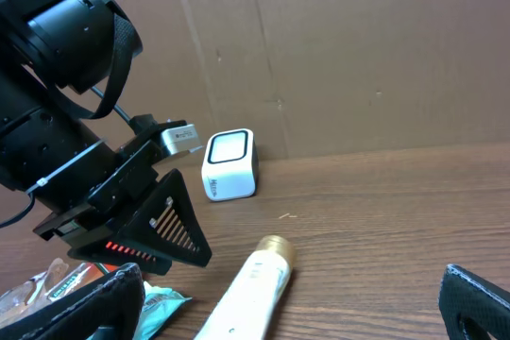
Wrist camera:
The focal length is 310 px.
Quick check: fingertips to the gold cap, along the approach axis, how far? Measure in m.
0.202 metres

Should the hand be moved left or right to match up with the white barcode scanner?
Left

Gripper needs to face the tube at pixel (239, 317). What's the shift across and up/down? Measure in m.
0.045 metres to the left, then 0.161 metres down

Exercise: find the lateral displacement from the fingertips to the gold cap. Measure in m.
0.021 metres to the left

What's the approach distance from the fingertips to the tube? Measure in m.
0.118 metres

How far away along the pointing direction is the white barcode scanner from the gripper fingertips? Measure in m.
0.406 metres

